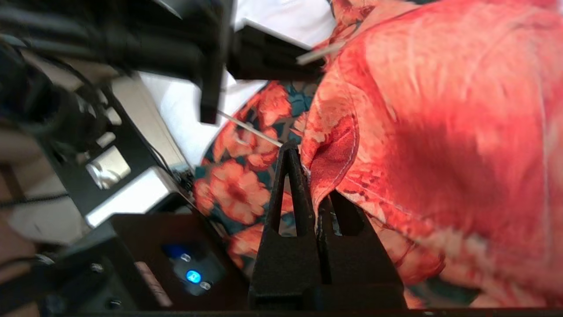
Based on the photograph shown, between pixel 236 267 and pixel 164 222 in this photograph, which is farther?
pixel 236 267

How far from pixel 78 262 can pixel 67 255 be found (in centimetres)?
1.1

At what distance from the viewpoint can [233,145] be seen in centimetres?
45.1

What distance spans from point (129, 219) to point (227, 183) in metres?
0.196

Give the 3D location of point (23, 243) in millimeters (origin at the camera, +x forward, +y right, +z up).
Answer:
(1249, -1168, -379)

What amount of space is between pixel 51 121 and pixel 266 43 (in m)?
0.368

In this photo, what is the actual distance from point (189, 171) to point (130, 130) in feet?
0.403

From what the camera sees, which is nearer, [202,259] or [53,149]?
[202,259]

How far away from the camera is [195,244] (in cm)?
37.7

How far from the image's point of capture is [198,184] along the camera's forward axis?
48.4 centimetres

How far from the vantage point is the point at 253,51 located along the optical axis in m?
0.234

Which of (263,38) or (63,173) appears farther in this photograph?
(63,173)

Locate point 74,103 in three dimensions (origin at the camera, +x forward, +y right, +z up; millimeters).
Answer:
(429, -321, 86)

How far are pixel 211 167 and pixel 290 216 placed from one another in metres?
0.153

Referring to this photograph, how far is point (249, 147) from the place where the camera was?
44.5cm

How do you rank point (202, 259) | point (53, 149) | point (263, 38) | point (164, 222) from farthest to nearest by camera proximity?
point (53, 149), point (202, 259), point (164, 222), point (263, 38)

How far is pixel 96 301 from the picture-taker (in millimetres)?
197

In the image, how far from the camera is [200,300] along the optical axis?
0.266 metres

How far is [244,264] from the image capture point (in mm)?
432

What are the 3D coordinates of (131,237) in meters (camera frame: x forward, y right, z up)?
(0.237, -0.129, -0.067)

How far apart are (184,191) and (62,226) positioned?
1.128 meters

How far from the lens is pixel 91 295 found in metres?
0.199

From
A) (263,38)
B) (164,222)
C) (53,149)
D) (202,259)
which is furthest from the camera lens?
(53,149)
